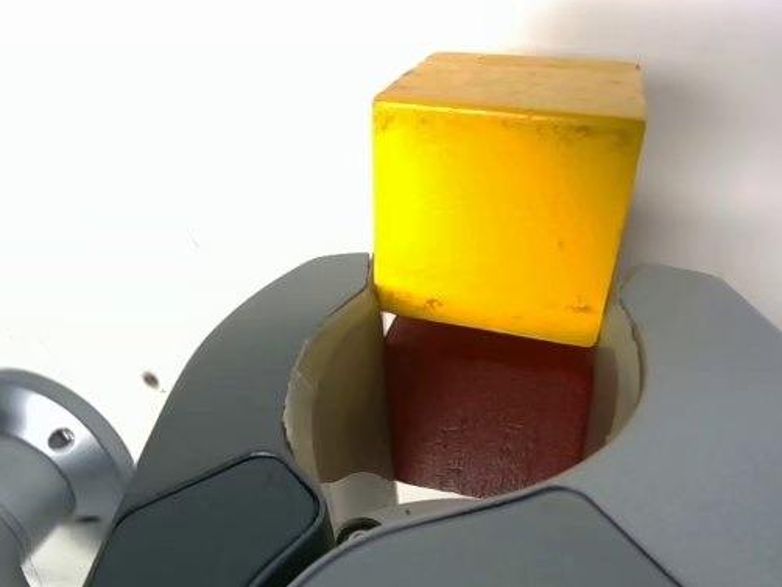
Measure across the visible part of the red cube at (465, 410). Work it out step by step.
Actual size: about 3.7 cm
Endpoints: (389, 398), (585, 431)
Size in pixels = sqrt((585 - 389)^2 + (431 - 398)^2) = 199 px
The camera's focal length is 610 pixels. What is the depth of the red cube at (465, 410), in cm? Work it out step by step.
Distance from the camera = focal length * actual size / size in pixels = 610 * 3.7 / 199 = 11.3 cm
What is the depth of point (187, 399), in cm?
8.5
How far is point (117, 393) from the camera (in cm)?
30.1
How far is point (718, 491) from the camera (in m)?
0.06
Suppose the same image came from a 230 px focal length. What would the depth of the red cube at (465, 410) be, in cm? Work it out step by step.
Distance from the camera = focal length * actual size / size in pixels = 230 * 3.7 / 199 = 4.3 cm
